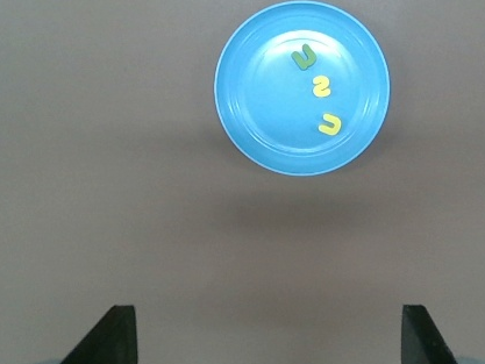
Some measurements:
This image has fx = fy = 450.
> Let me know the depth of the blue plate at (301, 75). [cm] Format: JSON
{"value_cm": 52.1}
> Tell me if the blue plate at (301, 75) would slide into a 9cm opening without touching the sides. Format: JSON
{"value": false}
